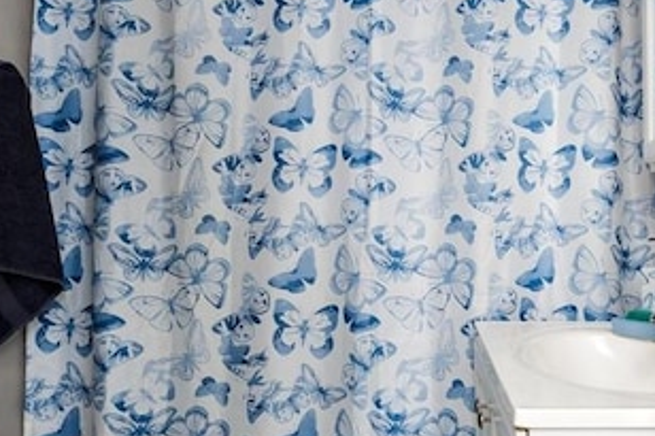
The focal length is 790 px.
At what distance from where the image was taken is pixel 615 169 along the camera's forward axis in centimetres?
198

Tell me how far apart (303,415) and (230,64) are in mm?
869

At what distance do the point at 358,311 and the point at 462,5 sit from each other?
78 cm

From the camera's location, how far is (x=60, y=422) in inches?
74.4

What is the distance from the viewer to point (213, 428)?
1.89 meters

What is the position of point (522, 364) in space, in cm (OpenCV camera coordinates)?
(33, 25, 139)

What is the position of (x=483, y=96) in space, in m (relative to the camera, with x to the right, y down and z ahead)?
(0.37, -0.29, 1.97)

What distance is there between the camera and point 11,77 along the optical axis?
1.67m

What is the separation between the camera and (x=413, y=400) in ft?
6.29

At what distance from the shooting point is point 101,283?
1.87 meters

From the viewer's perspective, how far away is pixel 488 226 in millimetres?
1954

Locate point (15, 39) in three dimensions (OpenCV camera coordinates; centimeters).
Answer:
(-75, -43, 184)

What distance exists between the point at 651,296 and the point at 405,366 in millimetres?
559

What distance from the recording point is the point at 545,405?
1090mm

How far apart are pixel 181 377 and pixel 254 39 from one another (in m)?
0.85

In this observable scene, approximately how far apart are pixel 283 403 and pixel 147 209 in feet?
1.89

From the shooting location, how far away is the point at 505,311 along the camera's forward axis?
195 cm

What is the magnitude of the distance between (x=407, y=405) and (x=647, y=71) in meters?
0.93
